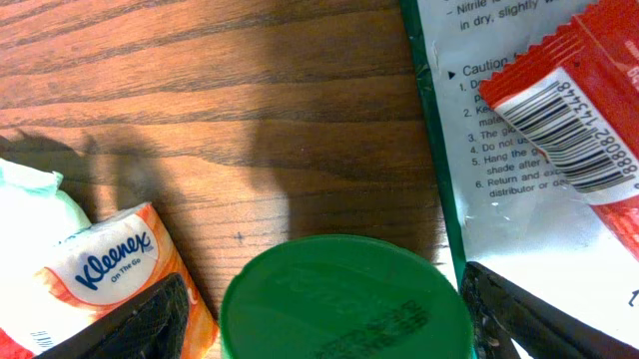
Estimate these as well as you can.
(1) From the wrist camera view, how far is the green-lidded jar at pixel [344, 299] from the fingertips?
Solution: Estimated at 1.9 centimeters.
